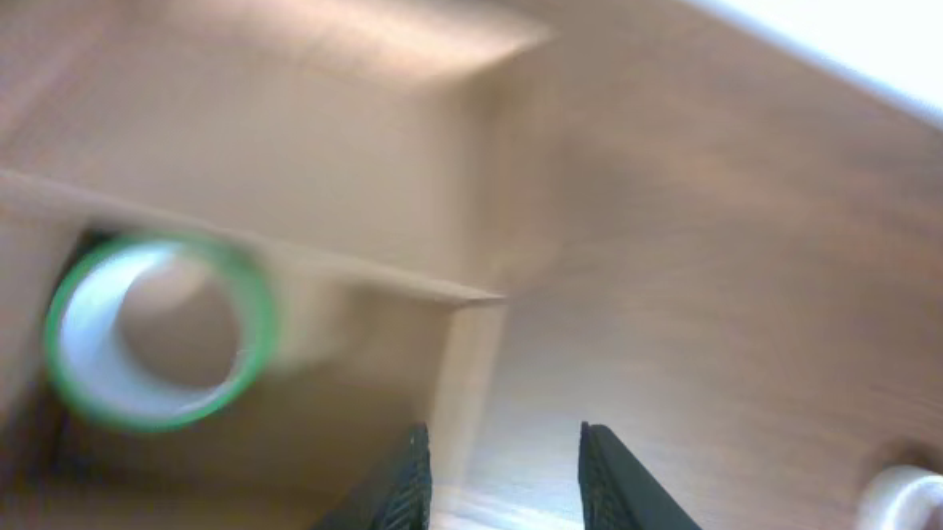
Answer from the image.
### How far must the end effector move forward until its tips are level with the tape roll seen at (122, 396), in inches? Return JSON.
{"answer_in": 5.3}

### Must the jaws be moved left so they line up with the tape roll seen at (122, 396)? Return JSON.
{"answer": true}

